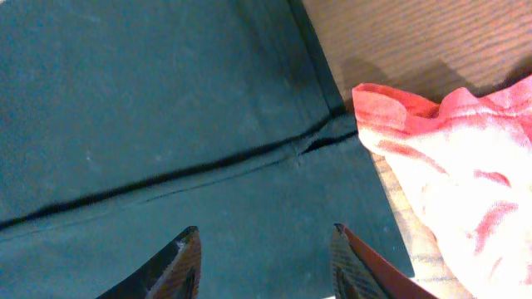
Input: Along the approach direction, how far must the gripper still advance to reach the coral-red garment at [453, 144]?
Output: 6.8 cm.
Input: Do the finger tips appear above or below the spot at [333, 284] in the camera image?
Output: Above.
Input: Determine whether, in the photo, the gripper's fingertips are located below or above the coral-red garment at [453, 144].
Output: Below.
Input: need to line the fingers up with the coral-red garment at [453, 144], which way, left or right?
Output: Right.
